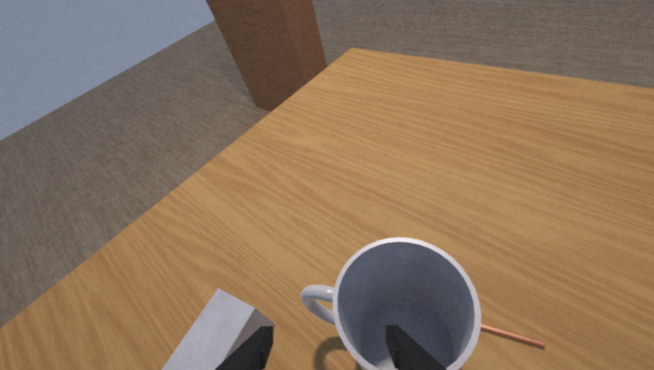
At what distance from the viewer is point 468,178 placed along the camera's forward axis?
13.46 inches

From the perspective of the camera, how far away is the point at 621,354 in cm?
20.9

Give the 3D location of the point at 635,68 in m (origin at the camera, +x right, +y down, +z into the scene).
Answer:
(1.782, -0.671, 1.655)

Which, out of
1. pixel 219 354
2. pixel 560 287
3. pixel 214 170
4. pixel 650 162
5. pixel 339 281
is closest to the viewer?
pixel 339 281

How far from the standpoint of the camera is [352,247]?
1.035ft

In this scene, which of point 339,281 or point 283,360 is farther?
point 283,360

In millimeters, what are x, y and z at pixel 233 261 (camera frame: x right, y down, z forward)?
(-111, 92, 339)

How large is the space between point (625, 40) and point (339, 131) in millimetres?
2494

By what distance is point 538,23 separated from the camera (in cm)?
220.3

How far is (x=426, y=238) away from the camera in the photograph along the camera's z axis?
303 millimetres

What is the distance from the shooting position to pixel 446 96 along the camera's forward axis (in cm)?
45.3

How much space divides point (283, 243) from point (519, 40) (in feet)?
8.43

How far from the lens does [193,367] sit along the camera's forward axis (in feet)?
0.73

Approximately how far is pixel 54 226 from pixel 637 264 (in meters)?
2.69

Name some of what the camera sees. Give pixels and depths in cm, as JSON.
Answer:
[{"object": "mug", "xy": [404, 299], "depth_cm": 26.4}, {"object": "block", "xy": [212, 339], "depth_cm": 23.3}]

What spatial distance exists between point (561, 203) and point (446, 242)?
0.13 m

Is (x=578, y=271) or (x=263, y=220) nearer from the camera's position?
(x=578, y=271)

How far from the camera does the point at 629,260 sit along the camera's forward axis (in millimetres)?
248
